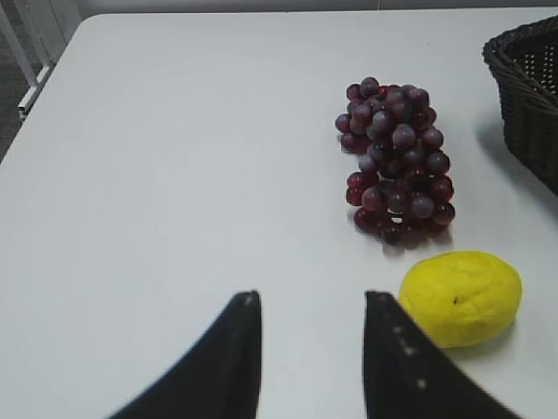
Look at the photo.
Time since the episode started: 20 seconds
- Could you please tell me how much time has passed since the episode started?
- 20 seconds
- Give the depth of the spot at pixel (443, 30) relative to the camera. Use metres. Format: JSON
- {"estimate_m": 0.600}
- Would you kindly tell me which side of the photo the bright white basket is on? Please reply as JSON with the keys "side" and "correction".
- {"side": "right", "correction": "The basket is dark, not bright white."}
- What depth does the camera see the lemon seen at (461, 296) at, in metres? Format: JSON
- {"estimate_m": 0.317}
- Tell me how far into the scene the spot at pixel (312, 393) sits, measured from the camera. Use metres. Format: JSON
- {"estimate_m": 0.340}
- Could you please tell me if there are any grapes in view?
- Yes, there are.
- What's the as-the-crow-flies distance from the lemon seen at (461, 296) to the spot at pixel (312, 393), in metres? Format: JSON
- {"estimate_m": 0.111}
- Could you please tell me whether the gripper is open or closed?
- The gripper is open.
